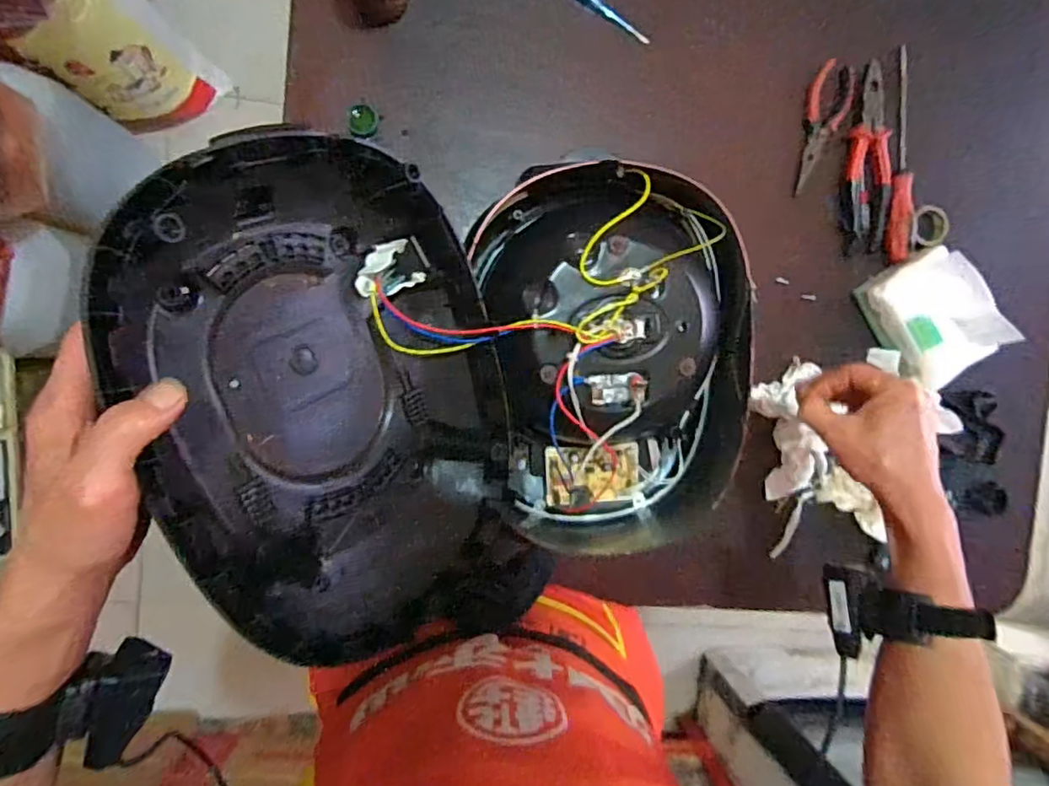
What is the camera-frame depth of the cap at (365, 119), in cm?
61.7
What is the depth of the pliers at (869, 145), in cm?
67.0
